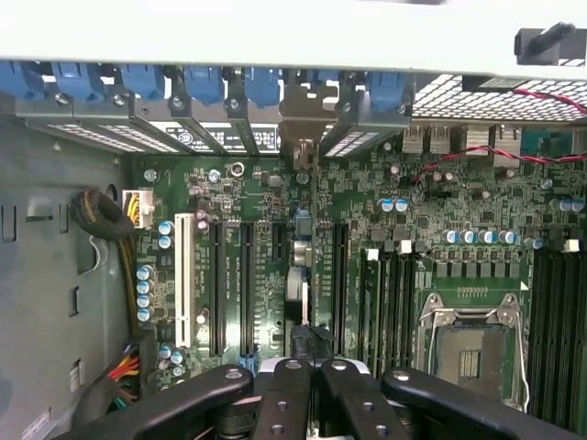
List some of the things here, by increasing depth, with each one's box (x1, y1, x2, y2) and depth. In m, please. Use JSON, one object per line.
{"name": "blue plastic clip", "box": [0, 60, 44, 100], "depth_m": 0.113}
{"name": "blue plastic clip", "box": [51, 62, 105, 103], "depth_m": 0.113}
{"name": "blue plastic clip", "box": [120, 64, 165, 101], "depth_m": 0.115}
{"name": "blue plastic clip", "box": [183, 66, 224, 105], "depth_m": 0.115}
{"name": "blue plastic clip", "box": [245, 68, 280, 108], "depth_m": 0.117}
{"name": "blue plastic clip", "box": [366, 72, 406, 112], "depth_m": 0.118}
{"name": "black cable bundle", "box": [72, 190, 138, 334], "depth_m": 0.172}
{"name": "white PCI slot", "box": [174, 214, 195, 347], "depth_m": 0.224}
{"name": "blue capacitor", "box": [136, 265, 154, 280], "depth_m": 0.228}
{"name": "blue capacitor", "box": [137, 280, 153, 295], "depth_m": 0.228}
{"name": "black RAM slot", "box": [209, 223, 227, 357], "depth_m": 0.229}
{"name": "blue capacitor", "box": [158, 221, 174, 236], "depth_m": 0.229}
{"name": "blue capacitor", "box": [137, 307, 153, 323], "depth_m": 0.229}
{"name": "blue capacitor", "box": [395, 199, 408, 213], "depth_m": 0.232}
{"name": "black RAM slot", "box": [240, 223, 256, 356], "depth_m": 0.237}
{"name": "black RAM slot", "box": [271, 223, 287, 261], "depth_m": 0.237}
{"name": "black RAM slot", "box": [331, 224, 349, 356], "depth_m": 0.237}
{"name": "green motherboard", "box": [133, 146, 587, 411], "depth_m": 0.245}
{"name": "black RAM slot", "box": [528, 249, 587, 431], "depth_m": 0.250}

